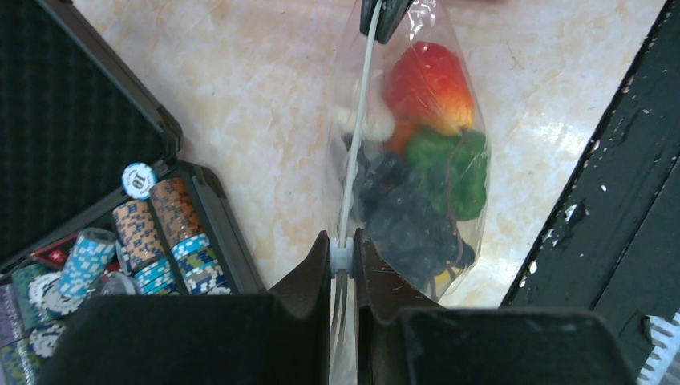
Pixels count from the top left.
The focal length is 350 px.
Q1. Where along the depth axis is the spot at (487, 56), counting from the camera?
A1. 0.351 metres.

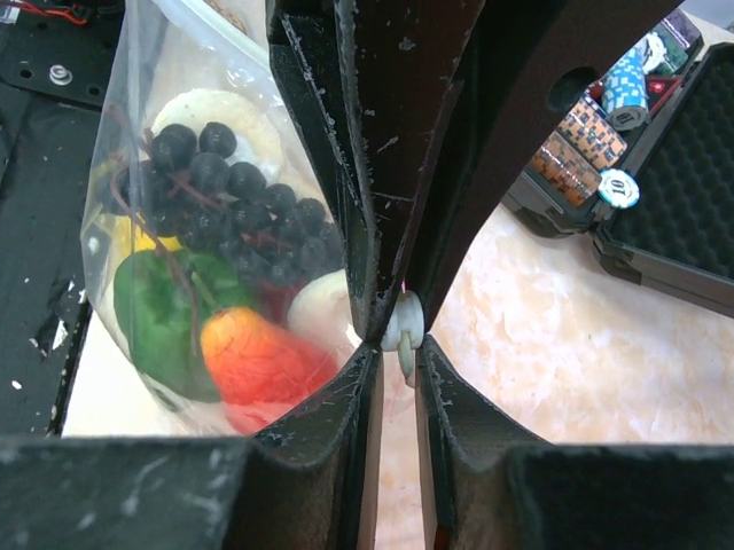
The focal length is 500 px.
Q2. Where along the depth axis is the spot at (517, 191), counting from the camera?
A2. 0.419 metres.

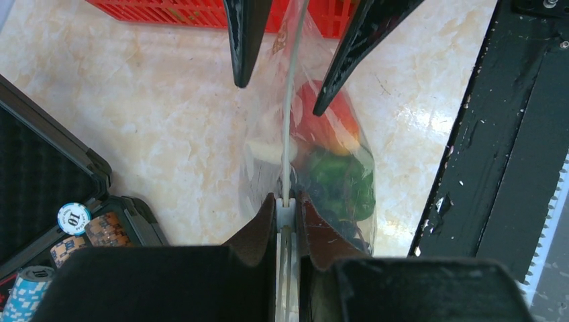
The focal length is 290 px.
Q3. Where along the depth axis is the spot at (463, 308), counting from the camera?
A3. 0.030 metres.

